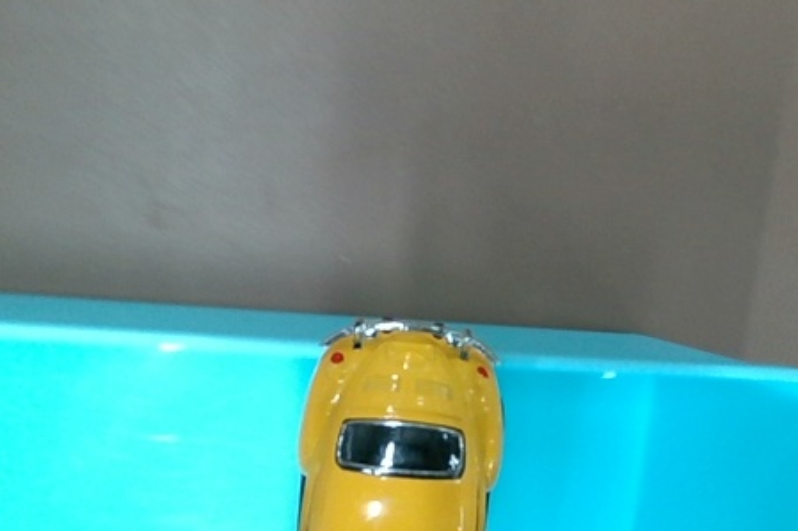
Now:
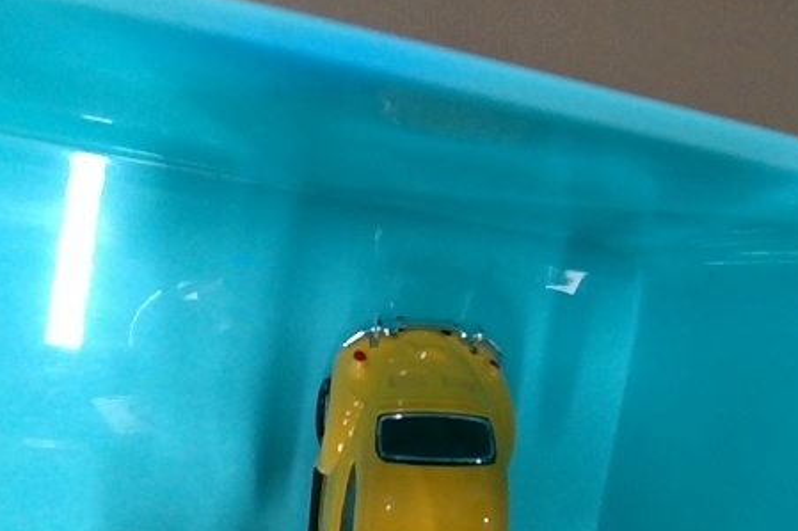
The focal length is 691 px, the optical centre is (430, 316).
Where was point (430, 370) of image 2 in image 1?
moved
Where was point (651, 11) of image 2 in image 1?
[652, 189]
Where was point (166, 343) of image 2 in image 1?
hidden
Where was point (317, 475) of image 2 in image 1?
moved
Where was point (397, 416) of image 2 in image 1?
moved
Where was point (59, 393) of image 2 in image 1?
hidden
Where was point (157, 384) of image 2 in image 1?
hidden
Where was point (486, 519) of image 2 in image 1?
moved
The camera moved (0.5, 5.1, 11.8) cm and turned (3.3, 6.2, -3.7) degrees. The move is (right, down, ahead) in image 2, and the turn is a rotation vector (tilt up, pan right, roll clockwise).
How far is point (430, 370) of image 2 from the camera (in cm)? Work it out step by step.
Match in image 1: it moved, so can't triangulate
Depth by eye ≈ 15.2 cm
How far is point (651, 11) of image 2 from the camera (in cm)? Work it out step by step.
Match in image 1: (652, 189)
Lens distortion: small
Without the rotation = (652, 189) rotated by (-3.3, -6.2, 3.7) degrees = (577, 244)
Shift in y = 244 - 11 = 233 px
Pixels from centre = 244 - 316 = -72 px
Depth = (focal length * move down - pixels from centre * move ahead) / shift = (691 * 5.1 - (-72) * 11.8) / 233 = (3524.1 - (-849.6)) / 233 = 4373.7 / 233 = 18.8 cm
